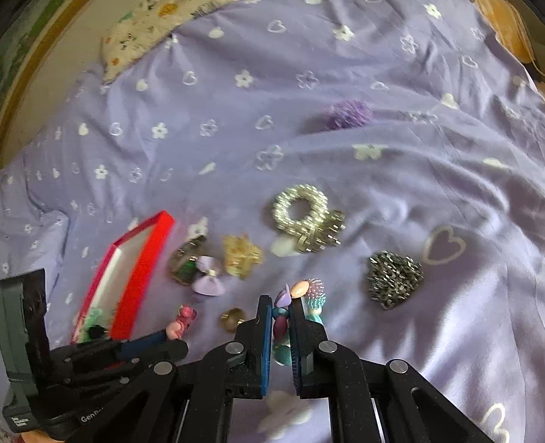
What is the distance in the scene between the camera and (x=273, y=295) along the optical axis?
0.604 ft

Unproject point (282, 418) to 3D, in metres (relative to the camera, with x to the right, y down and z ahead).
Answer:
(0.005, 0.111, 0.098)

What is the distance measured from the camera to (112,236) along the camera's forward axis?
1.614ft

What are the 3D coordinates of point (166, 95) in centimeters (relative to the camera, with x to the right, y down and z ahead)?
(-26.9, -32.5, 48.8)

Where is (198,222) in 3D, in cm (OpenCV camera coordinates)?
(-10.6, 0.0, 32.0)

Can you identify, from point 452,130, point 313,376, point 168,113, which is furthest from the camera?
point 168,113

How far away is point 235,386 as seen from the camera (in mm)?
59

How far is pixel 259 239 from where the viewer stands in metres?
0.240

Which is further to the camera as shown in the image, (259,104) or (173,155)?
(173,155)

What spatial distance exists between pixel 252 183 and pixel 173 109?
37.4 centimetres

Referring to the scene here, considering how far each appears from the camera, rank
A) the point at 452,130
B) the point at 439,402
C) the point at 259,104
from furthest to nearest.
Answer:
the point at 259,104
the point at 452,130
the point at 439,402

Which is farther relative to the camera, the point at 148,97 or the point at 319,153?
the point at 148,97

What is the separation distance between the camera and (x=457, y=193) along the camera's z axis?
0.524 feet

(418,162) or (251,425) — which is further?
(418,162)

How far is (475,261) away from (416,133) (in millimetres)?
198

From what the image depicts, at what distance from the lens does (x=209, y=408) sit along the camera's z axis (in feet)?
0.147

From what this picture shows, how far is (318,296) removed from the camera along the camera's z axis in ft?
0.425

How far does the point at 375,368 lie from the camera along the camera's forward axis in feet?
0.214

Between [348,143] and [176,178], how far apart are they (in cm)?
34.6

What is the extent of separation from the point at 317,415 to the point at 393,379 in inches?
2.49

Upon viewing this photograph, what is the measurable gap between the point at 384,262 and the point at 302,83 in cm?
42.5

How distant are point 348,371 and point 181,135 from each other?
1.902 feet

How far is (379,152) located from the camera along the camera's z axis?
22.8 cm
